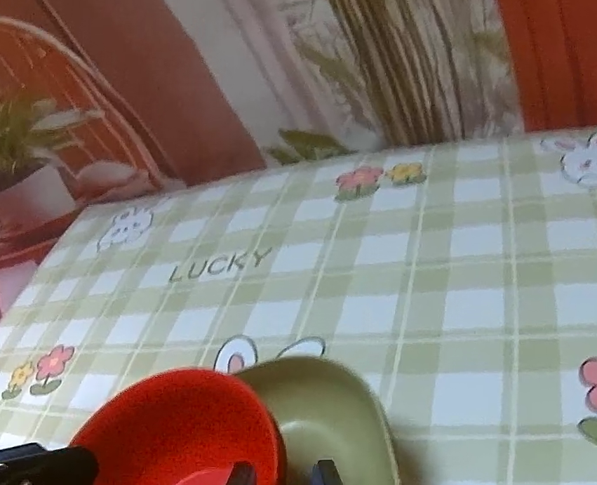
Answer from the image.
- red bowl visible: 1
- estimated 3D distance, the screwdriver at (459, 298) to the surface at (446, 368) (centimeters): No screwdriver in this image
